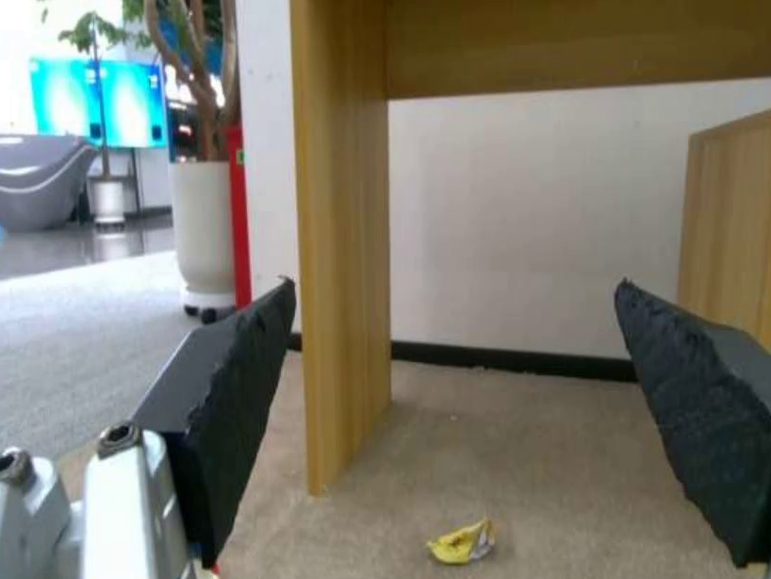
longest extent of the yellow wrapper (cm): 10.2
